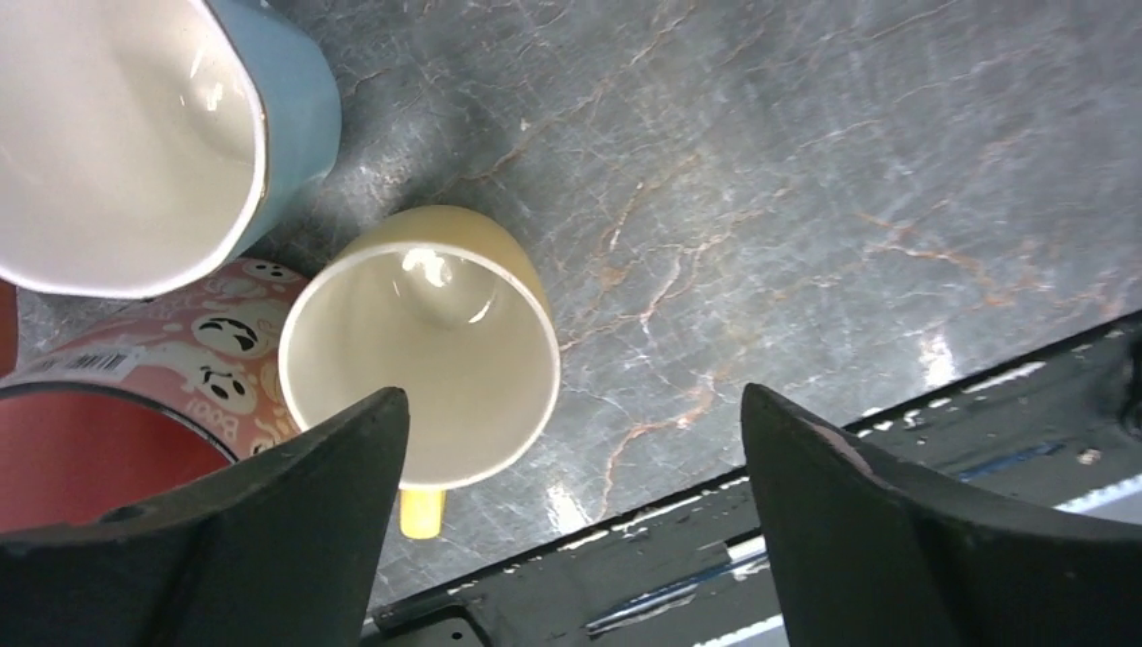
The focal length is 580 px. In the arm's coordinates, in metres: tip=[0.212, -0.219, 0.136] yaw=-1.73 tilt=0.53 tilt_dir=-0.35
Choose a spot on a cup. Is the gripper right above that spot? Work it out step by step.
Cup: at (422, 316)
Spot straight below the gripper: (563, 359)
Gap right in the picture ~ -0.057 m
Gap up in the picture ~ -0.019 m (measured parallel to the ground, though from here the point appears above the landing spot)
Picture right, in the arm's axes = (cos(yaw), sin(yaw)) = (cos(-1.73), sin(-1.73)) = (-0.159, -0.987)
Picture up, in the arm's axes = (-sin(yaw), cos(yaw)) = (0.987, -0.159)
Move = gap right * picture right + gap up * picture up = -0.057 * (-0.159, -0.987) + (-0.019) * (0.987, -0.159) = (-0.010, 0.059) m
Target = tip + move = (0.212, -0.219) + (-0.010, 0.059) = (0.202, -0.160) m
Distance to move = sqrt((-0.010)**2 + 0.059**2) = 0.060 m
Lined up (within 0.02 m)? 0.060 >= 0.02, so no
